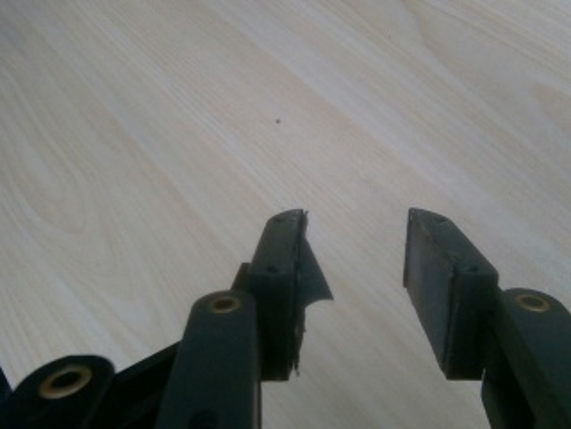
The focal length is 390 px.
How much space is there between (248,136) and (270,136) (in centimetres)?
1.1

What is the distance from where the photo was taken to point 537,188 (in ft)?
0.48

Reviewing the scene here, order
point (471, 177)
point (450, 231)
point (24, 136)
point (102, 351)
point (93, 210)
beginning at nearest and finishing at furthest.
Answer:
point (450, 231)
point (471, 177)
point (102, 351)
point (93, 210)
point (24, 136)

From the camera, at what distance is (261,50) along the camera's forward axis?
0.20 metres

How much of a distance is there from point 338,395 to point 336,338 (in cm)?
2.1

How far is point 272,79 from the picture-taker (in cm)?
19.7

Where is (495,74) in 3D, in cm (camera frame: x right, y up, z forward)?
(9.5, 6.3, 16.6)

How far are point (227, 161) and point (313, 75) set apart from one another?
6.0cm

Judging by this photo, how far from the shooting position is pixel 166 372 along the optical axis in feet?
0.21

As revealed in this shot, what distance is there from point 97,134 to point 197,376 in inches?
7.64

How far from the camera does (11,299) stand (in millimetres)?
196

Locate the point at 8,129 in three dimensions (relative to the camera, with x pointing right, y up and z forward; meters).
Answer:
(-0.156, 0.048, 0.232)

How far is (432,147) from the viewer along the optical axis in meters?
0.16

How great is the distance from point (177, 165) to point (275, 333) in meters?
0.14

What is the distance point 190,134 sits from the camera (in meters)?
0.20

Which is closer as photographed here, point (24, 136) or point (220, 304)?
point (220, 304)

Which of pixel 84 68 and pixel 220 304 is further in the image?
pixel 84 68

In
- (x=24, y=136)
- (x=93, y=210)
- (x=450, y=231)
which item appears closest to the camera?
(x=450, y=231)

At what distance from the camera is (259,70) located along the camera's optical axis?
20.0 cm

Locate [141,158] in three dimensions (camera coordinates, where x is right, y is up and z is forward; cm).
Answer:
(-7.2, 2.8, 20.2)

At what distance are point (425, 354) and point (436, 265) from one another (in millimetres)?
78

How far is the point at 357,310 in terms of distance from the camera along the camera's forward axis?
0.15 m
